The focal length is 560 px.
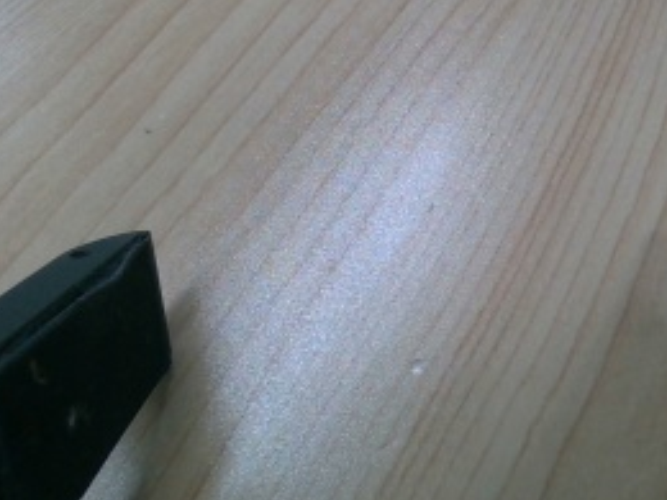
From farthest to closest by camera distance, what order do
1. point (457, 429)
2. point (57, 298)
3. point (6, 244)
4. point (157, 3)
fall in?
1. point (157, 3)
2. point (6, 244)
3. point (457, 429)
4. point (57, 298)

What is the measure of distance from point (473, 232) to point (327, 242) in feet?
0.091

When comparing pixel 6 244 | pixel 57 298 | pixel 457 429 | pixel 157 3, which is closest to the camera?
pixel 57 298

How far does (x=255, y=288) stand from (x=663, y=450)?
7.5 cm

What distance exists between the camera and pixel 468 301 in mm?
98

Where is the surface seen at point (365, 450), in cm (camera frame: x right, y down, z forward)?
(0.5, 3.3, 9.0)

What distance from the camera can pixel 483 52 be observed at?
0.120 metres

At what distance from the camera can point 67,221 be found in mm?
112

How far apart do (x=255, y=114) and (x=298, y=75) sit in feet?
0.043

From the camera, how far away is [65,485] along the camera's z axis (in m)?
0.068

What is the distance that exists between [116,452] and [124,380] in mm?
23

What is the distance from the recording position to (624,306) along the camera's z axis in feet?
0.311

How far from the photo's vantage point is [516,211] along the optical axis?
0.104 m

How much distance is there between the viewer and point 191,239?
10.8cm

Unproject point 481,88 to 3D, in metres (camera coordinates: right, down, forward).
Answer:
(0.032, -0.034, 0.116)

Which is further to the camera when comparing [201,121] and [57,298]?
[201,121]

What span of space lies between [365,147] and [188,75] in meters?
0.042

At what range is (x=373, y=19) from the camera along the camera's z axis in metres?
0.126

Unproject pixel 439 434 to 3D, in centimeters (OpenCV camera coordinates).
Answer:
(1.8, 3.0, 8.9)

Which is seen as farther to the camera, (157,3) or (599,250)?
(157,3)

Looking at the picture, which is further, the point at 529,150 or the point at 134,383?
the point at 529,150

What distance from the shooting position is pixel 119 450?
9.4cm

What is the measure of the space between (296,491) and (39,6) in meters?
0.120
